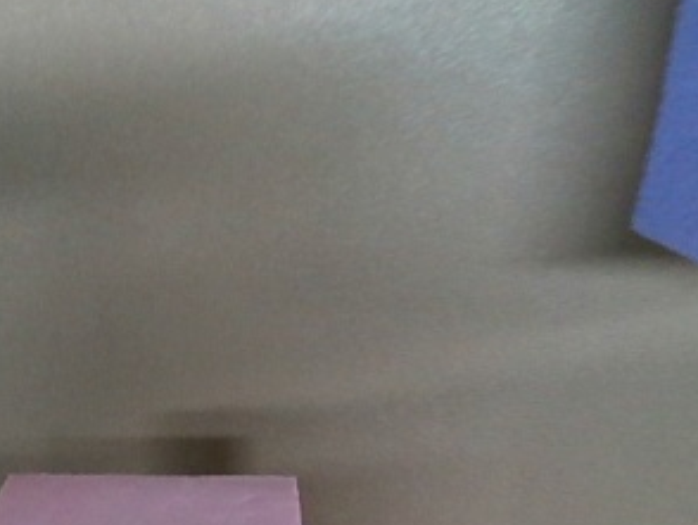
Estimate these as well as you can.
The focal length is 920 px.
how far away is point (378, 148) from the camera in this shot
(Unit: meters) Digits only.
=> 0.20
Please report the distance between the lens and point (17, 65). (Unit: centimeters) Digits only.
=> 19
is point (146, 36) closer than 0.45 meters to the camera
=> yep
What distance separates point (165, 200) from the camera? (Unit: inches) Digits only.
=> 8
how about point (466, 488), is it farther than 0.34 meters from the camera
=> nope
